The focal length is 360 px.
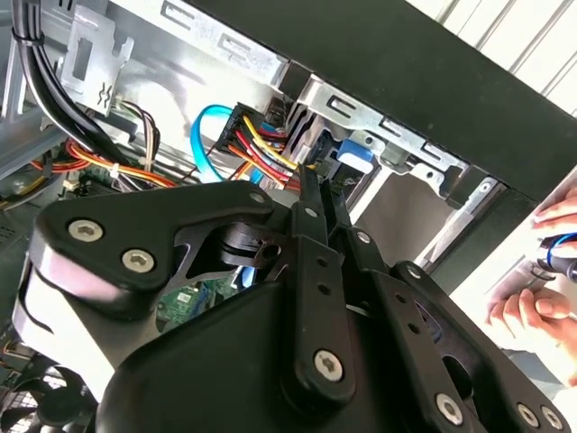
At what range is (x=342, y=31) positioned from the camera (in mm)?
126

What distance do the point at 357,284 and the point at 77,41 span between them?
0.236 m

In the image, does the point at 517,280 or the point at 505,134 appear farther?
the point at 517,280

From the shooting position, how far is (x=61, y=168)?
0.278 meters

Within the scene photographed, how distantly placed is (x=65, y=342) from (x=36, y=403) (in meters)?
0.356

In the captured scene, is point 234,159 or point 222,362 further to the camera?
point 234,159

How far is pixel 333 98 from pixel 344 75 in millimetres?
11

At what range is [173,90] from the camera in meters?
0.301

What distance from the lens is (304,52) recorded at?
129 mm

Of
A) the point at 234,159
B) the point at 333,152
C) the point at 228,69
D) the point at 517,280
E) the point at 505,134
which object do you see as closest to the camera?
the point at 505,134

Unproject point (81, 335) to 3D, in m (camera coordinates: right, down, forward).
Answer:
(-0.038, 0.023, 0.066)

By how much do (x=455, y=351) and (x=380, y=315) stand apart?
25mm

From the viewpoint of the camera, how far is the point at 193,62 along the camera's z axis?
0.290 metres

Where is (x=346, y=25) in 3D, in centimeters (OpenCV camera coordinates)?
(2.1, -6.7, 12.5)

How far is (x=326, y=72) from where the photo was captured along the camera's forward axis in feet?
0.435

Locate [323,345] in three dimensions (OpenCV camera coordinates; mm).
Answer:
(7, 25, 68)

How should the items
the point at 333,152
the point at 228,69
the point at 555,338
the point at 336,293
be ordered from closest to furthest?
the point at 336,293 → the point at 333,152 → the point at 228,69 → the point at 555,338

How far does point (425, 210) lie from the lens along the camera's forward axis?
217 millimetres

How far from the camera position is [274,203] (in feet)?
0.391

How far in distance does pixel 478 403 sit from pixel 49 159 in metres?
0.306

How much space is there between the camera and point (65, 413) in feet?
1.066

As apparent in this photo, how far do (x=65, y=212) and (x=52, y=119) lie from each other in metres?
0.154
